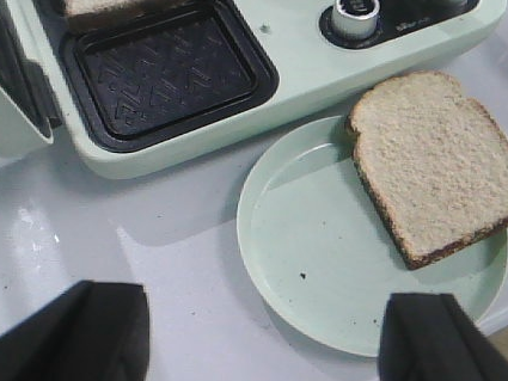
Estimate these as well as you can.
How wide is the slice at [446, 180] where the fingers would close on it? (in centimeters) Round it.

11

How far into the scene is the slice at [446, 180], counting from the camera? (in centimeters) Round it.

43

